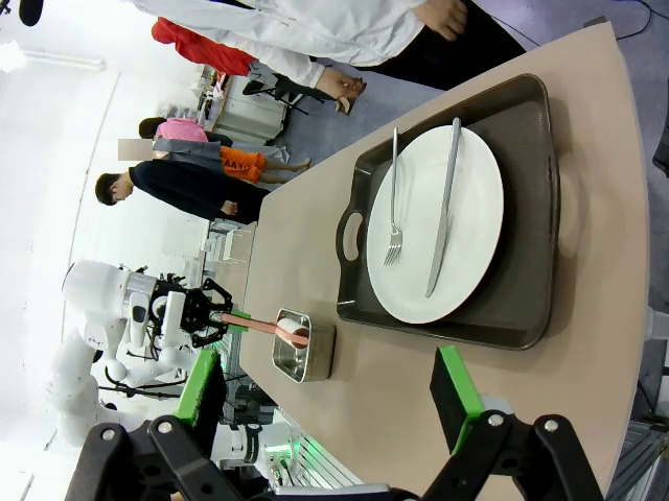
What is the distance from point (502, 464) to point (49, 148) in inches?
206.48

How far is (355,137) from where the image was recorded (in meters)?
2.656

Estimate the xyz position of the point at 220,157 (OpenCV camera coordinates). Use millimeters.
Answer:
(-1013, -874, 3143)

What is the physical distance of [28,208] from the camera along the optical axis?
138.43 inches

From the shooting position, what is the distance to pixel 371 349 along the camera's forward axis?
571mm

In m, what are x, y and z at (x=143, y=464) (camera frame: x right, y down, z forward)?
(-0.056, 0.060, 0.089)

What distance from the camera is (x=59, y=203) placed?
3.710m

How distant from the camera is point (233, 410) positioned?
2.122 meters

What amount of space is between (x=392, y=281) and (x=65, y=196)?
471.9 cm

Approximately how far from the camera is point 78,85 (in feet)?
12.453

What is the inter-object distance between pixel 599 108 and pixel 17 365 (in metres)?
5.388

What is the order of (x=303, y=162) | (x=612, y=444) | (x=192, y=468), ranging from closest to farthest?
(x=192, y=468)
(x=612, y=444)
(x=303, y=162)

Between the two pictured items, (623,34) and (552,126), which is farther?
(623,34)

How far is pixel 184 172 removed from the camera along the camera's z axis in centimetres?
223.0

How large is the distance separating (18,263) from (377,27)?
15.808ft

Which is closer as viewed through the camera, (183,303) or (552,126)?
(552,126)

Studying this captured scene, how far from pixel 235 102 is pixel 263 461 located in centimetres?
387.1

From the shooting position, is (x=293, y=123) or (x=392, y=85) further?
(x=293, y=123)

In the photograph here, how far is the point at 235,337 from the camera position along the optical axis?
6.948ft

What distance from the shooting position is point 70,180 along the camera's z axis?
12.394 feet

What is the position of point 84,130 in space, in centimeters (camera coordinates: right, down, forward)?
(-316.2, -158.5, 385.4)

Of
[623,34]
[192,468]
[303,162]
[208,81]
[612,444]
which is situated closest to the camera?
[192,468]

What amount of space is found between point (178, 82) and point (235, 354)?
13.152 feet
